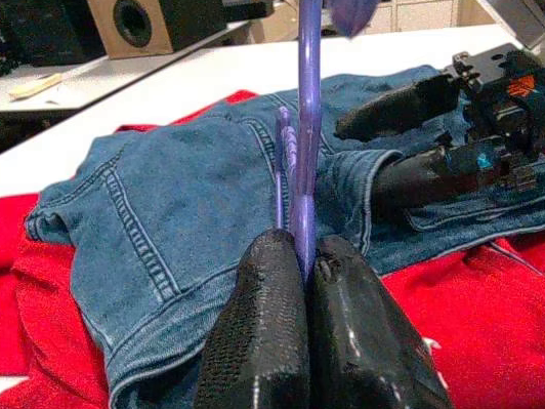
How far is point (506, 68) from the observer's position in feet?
0.684

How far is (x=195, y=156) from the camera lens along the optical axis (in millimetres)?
298

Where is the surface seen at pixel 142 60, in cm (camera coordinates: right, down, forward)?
(-29.5, -32.7, 96.9)

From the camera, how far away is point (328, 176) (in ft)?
0.808

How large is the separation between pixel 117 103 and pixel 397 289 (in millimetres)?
648

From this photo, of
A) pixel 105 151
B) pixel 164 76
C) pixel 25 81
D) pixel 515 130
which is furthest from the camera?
pixel 25 81

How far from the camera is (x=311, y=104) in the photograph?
0.086 m

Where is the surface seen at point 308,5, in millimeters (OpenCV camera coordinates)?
(8, -41, 88)

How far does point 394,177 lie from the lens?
213 millimetres

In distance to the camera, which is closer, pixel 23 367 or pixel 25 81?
pixel 23 367

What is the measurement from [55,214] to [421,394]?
0.285m

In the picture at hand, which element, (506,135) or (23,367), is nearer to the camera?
(506,135)

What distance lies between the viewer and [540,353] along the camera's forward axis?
0.493 ft

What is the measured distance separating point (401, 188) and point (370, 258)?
0.039 metres

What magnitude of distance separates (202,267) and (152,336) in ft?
0.149

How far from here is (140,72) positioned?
0.866 meters

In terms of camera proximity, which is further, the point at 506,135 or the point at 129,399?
the point at 506,135

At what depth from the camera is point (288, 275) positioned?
0.243ft

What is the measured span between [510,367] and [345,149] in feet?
0.563

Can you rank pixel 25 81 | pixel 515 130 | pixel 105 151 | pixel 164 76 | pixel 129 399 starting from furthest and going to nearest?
pixel 25 81, pixel 164 76, pixel 105 151, pixel 515 130, pixel 129 399

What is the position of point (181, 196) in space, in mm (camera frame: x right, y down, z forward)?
(-57, -5, 267)

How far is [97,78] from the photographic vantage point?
887mm

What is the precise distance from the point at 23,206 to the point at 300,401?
404 millimetres
